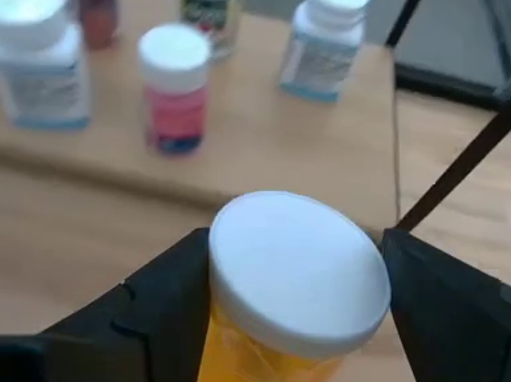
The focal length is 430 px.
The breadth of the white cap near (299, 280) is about 4 cm.
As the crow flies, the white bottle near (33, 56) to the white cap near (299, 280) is 21 cm.
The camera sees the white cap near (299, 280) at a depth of 9 cm.
